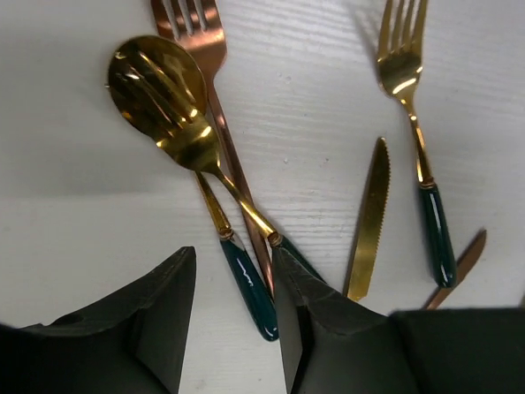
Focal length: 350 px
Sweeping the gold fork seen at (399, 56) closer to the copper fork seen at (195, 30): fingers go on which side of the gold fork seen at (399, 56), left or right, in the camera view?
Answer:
right
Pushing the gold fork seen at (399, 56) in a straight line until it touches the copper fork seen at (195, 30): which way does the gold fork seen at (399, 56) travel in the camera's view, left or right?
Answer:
left
